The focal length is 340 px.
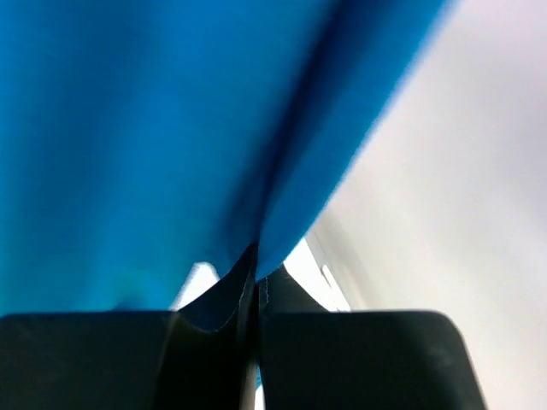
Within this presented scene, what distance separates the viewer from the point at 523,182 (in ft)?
0.82

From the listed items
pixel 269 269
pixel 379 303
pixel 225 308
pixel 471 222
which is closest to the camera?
pixel 225 308

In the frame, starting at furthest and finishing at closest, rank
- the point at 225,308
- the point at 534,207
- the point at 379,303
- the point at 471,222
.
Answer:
the point at 379,303, the point at 471,222, the point at 534,207, the point at 225,308

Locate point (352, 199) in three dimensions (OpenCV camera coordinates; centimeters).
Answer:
(9.6, -1.0, 42.2)

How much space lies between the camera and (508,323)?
0.27 meters

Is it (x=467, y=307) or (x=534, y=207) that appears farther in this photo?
(x=467, y=307)

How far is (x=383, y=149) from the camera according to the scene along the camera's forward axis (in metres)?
0.37

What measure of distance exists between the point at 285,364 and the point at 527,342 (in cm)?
30.8

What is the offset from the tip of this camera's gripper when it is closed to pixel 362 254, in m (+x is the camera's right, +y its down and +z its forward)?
(0.112, 0.039, 0.263)

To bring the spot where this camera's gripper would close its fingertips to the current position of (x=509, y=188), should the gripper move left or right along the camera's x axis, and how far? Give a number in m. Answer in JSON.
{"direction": "right", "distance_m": 0.187}

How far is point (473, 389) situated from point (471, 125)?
0.998ft

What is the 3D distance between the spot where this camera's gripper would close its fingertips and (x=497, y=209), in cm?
21.9

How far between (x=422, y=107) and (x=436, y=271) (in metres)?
0.16

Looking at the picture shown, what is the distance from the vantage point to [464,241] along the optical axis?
29.4cm

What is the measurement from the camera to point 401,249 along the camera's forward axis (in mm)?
358

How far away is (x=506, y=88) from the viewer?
0.26 metres

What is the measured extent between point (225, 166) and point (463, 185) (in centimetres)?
23.7

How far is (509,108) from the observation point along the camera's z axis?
25.4cm

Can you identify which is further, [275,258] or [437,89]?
[437,89]

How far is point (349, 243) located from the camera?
0.43 metres

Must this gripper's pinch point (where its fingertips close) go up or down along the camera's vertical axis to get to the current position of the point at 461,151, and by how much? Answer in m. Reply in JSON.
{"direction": "up", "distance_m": 0.068}

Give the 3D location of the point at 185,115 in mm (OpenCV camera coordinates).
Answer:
(-35, -36, 132)

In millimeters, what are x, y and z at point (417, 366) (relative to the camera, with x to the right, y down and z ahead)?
(13, 14, 30)

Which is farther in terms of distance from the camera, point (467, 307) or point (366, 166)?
point (366, 166)

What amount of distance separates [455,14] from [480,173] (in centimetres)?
13.9

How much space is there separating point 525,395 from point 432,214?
6.21 inches

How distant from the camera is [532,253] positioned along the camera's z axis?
248 mm
